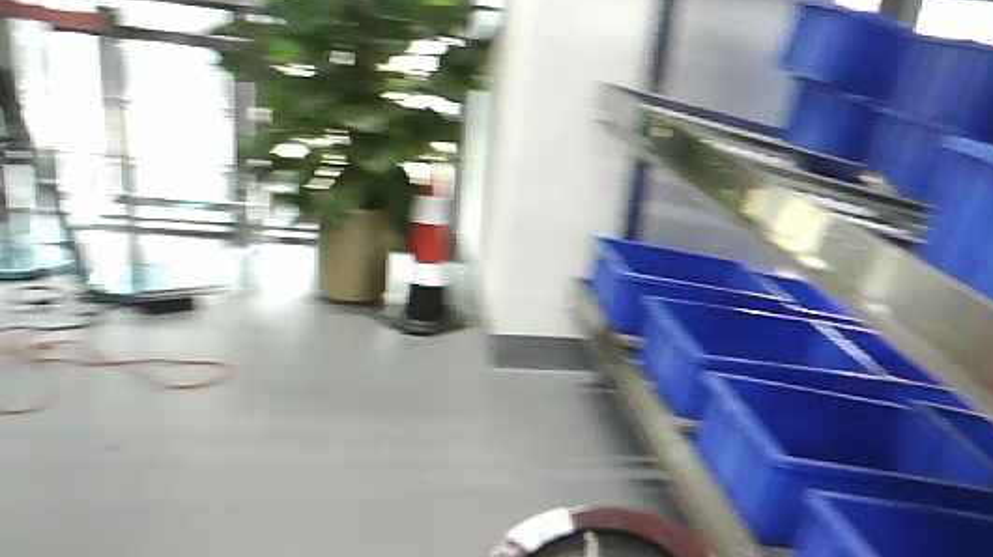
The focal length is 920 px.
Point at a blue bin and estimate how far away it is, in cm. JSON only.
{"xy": [857, 447], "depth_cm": 179.2}
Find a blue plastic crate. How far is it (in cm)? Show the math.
Position in the image: (621, 285)
Edges: (591, 281), (776, 311)
Apparent span = sqrt((776 - 591)^2 + (311 - 281)^2) = 187 px
Real span: about 45.9 cm
Distance = focal length * real span / apparent span = 920 * 45.9 / 187 = 225.8 cm
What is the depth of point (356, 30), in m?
2.613
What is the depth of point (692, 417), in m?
1.817
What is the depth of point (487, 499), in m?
2.093
